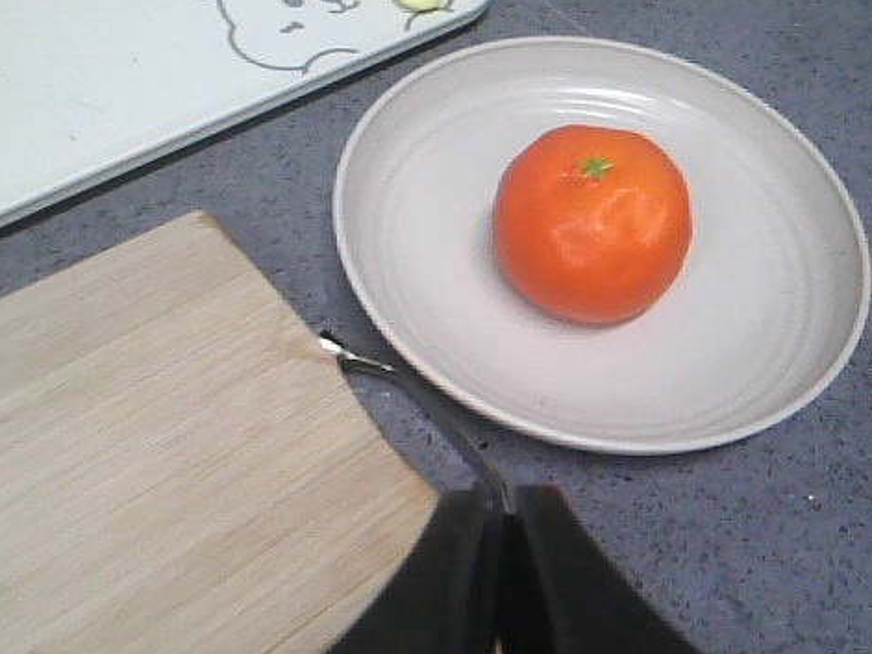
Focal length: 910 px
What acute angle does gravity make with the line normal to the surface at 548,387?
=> 8 deg
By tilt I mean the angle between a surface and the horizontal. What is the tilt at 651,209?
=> 32 deg
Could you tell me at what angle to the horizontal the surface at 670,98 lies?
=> 52 deg
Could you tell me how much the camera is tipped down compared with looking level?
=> 55 deg
